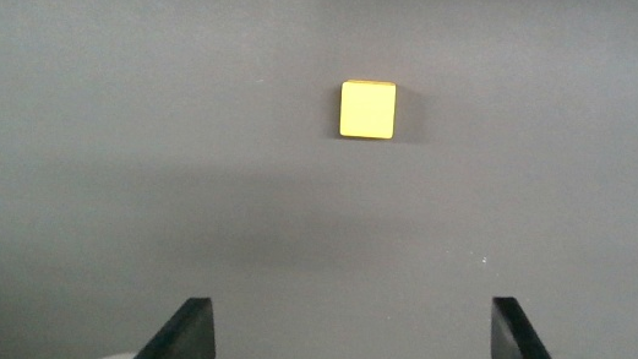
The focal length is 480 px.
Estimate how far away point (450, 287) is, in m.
0.53
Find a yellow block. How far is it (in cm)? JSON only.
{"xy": [366, 101], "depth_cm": 45.3}
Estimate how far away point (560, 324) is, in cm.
53.5
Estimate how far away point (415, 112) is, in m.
0.50
